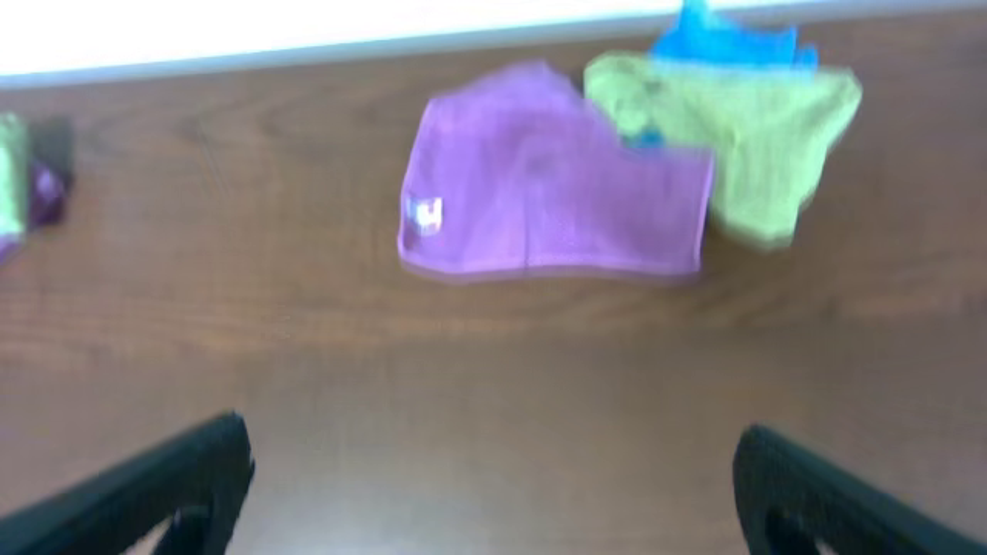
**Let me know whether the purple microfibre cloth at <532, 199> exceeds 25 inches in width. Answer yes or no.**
no

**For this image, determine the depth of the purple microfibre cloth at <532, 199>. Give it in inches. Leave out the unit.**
18

